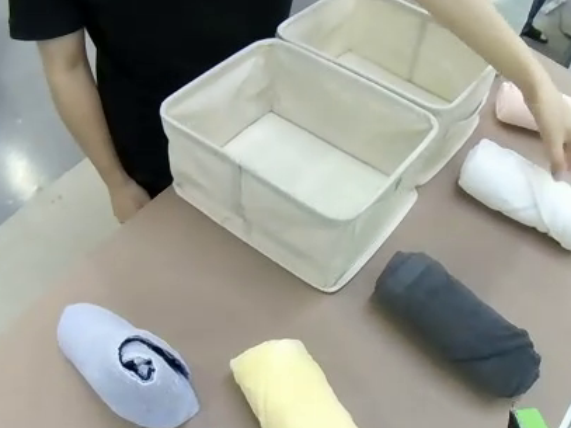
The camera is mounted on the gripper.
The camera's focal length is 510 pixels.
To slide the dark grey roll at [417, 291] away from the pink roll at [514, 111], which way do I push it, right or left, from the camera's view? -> left
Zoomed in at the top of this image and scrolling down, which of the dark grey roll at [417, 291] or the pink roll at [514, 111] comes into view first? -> the pink roll
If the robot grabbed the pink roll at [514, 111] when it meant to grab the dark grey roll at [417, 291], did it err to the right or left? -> right
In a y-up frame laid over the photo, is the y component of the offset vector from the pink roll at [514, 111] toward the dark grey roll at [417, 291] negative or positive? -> negative
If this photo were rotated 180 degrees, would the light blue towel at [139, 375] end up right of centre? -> yes
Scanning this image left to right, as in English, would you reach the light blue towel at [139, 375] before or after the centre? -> before
